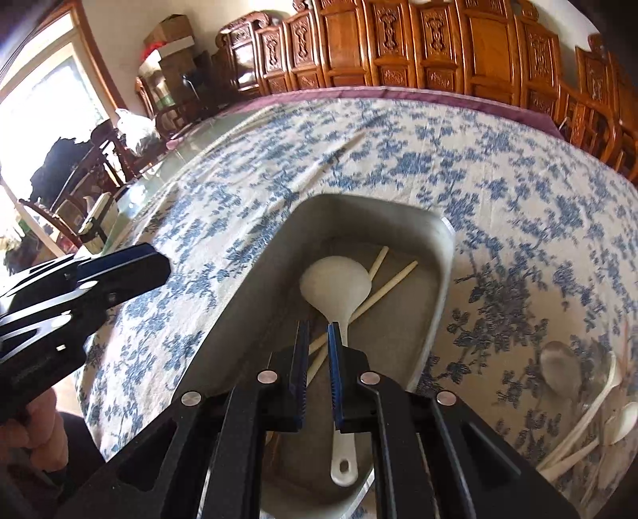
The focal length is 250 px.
Would you say the metal tray @ (434, 279) is behind the spot at pixel (366, 449), depth-wise, from the camera's view? Write 1 for yes and 0 for no.
1
Please determine how far apart the metal tray @ (434, 279) and the spot at pixel (420, 294) are. Use meters.
0.018 metres
How far does the spot at pixel (420, 294) lie from the point of view of this shot in meters?
0.180 metres
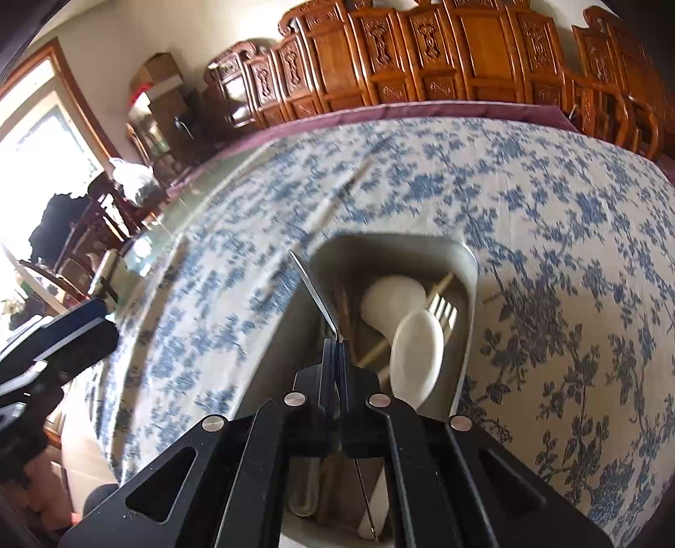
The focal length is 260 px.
Would you say the fork @ (443, 310) is behind the spot at pixel (168, 138), depth-wise, from the camera's view? Write 1 for yes and 0 for no.
0
Please determine how far apart the fork @ (443, 310) and the spot at pixel (518, 369) are. Use meters.
0.076 metres
How far does the spot at pixel (450, 218) lie from the point of view of this shot in meters?
0.254 metres
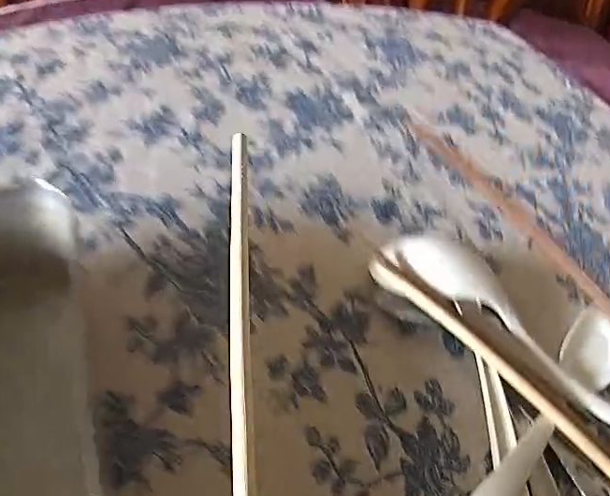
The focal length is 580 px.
Would you say the spot at pixel (299, 107) is behind the grey tray @ (81, 436), depth-wise, from the camera's view? Write 1 for yes and 0 for no.
1
Please determine how far apart the grey tray @ (81, 436) and the spot at pixel (108, 444) are. Use meters.
0.011 metres
How far does the spot at pixel (111, 456) lie from the point of view of this shot in meters?
0.191 metres
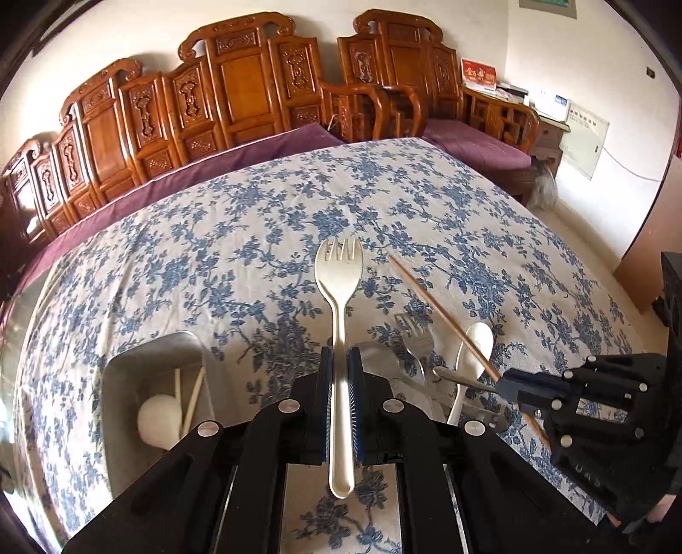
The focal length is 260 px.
Would you say the spot at pixel (456, 444) is behind the white fork @ (339, 294), depth-wise, from the camera's view? Write 1 for yes and 0 for no.
0
Please determine how far apart the worktop @ (239, 239) and the grey tray @ (128, 375) are. Use meters.
0.233 metres
How far does the spot at pixel (454, 439) lie from the point of view of this shot in meters?
0.067 metres
